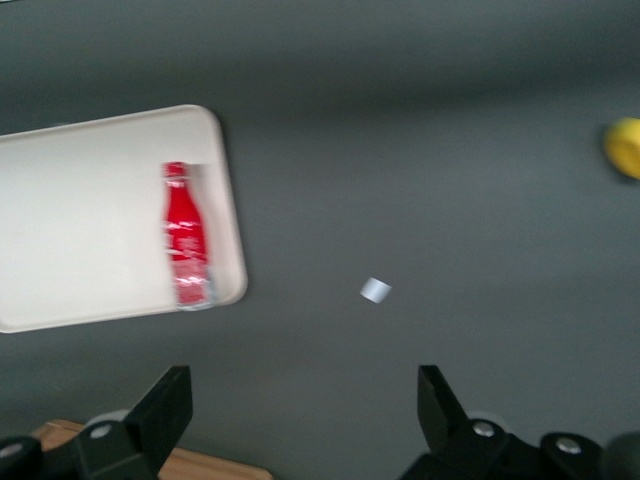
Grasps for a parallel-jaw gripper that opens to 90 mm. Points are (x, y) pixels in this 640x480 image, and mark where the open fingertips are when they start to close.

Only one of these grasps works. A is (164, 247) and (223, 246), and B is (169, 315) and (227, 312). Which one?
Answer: A

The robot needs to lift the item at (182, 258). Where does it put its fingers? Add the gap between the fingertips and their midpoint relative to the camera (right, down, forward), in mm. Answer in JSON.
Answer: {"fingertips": [[162, 243], [224, 236]], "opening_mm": 86, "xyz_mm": [-177, -1, 519]}

